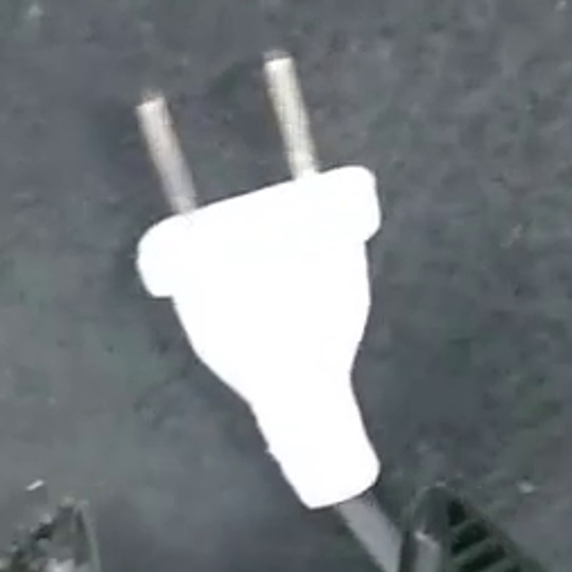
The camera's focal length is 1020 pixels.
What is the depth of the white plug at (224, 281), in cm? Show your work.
Real span ≈ 2.5 cm
Edges: (143, 281), (367, 281)
Span in the image = 367 - 143 = 224 px
Depth = focal length * real span / span in the image = 1020 * 2.5 / 224 = 11.4 cm
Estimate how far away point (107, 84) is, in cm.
10.7
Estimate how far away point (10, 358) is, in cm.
12.1
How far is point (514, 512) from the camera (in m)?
0.13
